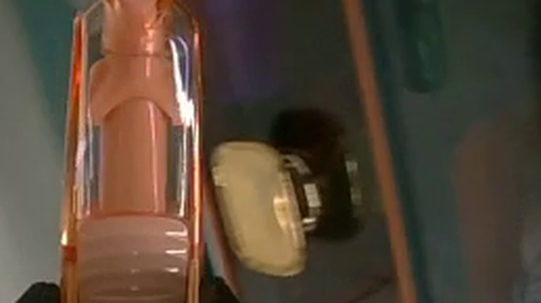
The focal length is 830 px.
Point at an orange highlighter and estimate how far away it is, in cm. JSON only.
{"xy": [130, 237], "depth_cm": 13.0}
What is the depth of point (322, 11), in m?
0.192
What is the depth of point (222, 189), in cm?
22.7
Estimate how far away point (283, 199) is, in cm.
21.3
